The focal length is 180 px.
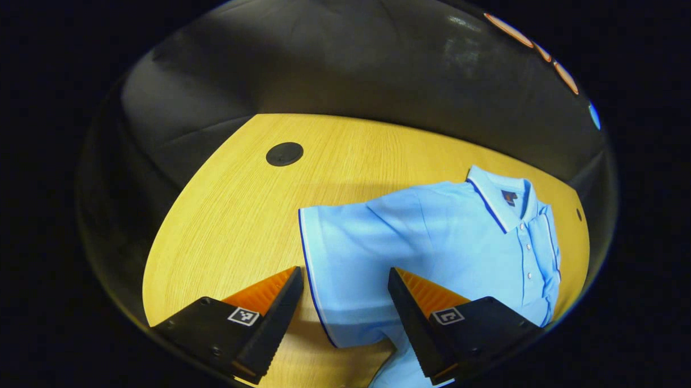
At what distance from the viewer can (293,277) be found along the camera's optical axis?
11.8 centimetres

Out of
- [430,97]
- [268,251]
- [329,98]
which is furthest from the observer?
[329,98]

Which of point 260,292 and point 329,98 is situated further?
point 329,98

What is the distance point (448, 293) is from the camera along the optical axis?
88 millimetres

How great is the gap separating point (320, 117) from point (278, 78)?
110mm

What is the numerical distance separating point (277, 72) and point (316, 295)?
33.1cm

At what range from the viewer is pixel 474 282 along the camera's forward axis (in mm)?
116

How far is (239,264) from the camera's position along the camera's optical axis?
13.0 centimetres

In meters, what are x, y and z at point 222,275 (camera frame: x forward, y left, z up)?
(0.120, 0.111, -0.083)

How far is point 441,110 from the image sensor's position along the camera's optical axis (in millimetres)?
236

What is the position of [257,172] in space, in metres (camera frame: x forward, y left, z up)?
(0.205, 0.109, 0.031)

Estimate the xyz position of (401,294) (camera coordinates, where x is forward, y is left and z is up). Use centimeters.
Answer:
(10.1, -3.8, -7.8)

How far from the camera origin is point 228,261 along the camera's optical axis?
13.0 cm

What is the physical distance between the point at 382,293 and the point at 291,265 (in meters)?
0.079

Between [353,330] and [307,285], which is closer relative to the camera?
[353,330]

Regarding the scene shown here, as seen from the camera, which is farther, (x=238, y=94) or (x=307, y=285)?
(x=238, y=94)

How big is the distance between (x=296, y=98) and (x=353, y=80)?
0.105 meters

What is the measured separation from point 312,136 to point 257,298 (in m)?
0.241

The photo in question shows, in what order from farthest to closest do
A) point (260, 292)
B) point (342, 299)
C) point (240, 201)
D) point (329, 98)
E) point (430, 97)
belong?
1. point (329, 98)
2. point (430, 97)
3. point (240, 201)
4. point (342, 299)
5. point (260, 292)

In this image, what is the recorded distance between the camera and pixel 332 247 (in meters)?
0.146

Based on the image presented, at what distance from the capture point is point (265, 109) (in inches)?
11.43

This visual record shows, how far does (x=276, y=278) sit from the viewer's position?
11.5cm

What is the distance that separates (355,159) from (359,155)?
0.46 inches
